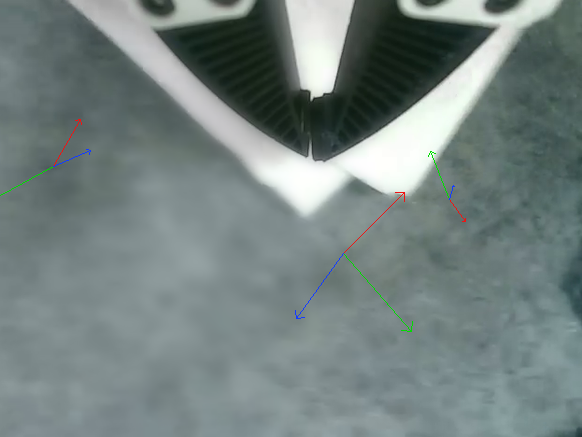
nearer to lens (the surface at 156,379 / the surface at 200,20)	surface at 200,20
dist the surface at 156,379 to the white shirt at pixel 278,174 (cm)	9.3
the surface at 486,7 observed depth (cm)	7.2
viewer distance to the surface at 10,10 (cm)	16.4
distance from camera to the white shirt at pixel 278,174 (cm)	16.0
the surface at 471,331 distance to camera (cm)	16.1
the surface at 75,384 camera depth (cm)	16.6
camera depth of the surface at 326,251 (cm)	16.1
